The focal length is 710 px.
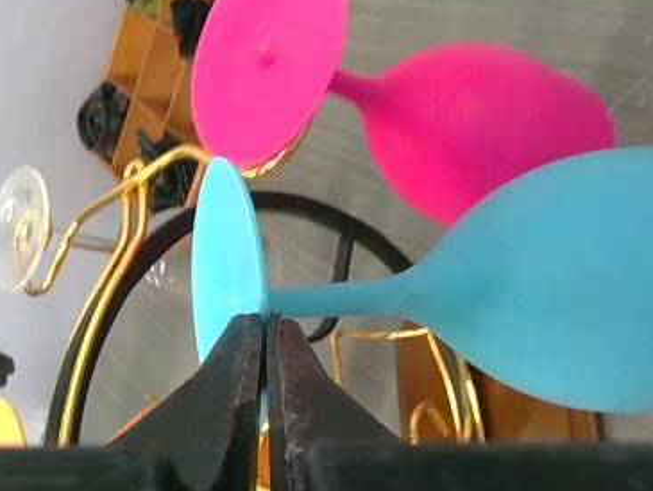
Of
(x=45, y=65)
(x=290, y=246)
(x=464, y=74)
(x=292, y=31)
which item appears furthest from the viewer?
(x=45, y=65)

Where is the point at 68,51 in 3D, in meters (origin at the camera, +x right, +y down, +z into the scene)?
(-0.298, -0.225, 0.792)

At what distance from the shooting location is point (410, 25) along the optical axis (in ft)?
1.740

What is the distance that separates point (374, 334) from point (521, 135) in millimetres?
266

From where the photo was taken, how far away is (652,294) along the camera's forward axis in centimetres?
17.6

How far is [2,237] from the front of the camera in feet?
1.267

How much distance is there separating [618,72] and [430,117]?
0.639 feet

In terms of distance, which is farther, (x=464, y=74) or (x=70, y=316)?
(x=70, y=316)

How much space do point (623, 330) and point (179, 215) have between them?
0.662ft

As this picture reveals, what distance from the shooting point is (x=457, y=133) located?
0.899ft

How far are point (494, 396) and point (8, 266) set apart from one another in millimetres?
296

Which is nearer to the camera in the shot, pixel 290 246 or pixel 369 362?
pixel 369 362

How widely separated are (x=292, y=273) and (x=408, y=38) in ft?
0.697

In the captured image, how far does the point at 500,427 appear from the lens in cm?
42.8

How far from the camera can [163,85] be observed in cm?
75.2

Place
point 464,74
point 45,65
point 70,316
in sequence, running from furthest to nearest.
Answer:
point 70,316 > point 45,65 > point 464,74

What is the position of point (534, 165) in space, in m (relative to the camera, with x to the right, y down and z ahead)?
(0.082, -0.032, 0.285)

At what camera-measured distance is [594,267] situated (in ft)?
0.586

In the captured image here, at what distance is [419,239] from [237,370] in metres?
0.408

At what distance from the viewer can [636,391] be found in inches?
7.16

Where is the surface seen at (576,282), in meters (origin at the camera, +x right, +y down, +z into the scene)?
(0.062, 0.009, 0.179)

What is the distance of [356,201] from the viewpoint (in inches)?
21.85
